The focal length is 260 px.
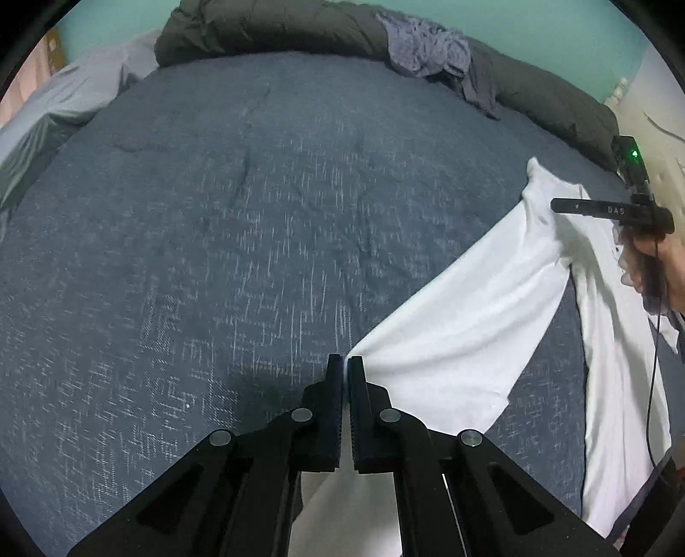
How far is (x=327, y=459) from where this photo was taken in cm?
6.6

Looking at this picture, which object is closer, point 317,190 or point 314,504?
point 314,504

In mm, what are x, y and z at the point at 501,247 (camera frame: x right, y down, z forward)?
(161, -46, 234)

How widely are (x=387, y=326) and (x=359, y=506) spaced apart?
11.5 centimetres

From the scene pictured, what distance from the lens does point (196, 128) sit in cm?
25.7

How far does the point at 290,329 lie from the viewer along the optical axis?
0.557 feet

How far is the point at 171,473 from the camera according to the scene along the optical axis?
0.153 ft

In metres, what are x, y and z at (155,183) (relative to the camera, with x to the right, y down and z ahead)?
(-0.194, -0.113, 0.205)

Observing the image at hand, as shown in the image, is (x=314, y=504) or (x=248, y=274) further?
(x=248, y=274)

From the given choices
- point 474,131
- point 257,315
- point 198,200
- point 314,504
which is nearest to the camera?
point 314,504

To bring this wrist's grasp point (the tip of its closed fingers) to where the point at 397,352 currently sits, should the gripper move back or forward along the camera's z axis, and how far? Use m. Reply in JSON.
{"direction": "forward", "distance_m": 0.031}

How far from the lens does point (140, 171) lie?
0.688 ft

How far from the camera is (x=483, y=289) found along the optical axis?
20.4 cm

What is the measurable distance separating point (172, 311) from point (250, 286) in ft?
0.20

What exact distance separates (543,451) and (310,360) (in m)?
0.22

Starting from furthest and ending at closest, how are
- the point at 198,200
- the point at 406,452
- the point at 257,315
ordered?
the point at 198,200
the point at 257,315
the point at 406,452

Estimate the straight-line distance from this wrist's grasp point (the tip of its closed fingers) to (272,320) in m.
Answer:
0.06

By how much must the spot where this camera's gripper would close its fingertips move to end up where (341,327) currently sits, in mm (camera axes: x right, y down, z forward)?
(-1, -12, 46)

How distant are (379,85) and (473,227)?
389mm

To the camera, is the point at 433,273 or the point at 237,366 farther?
the point at 433,273

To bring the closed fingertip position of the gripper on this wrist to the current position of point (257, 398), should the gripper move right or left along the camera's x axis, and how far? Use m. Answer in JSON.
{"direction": "left", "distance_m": 0.052}

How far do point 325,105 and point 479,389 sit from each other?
0.41 meters

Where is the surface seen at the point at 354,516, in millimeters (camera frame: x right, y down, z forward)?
(6, 124, 109)

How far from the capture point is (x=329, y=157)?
0.26m

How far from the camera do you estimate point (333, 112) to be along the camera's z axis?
317 mm

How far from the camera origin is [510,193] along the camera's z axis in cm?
30.7

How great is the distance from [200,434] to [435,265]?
217 mm
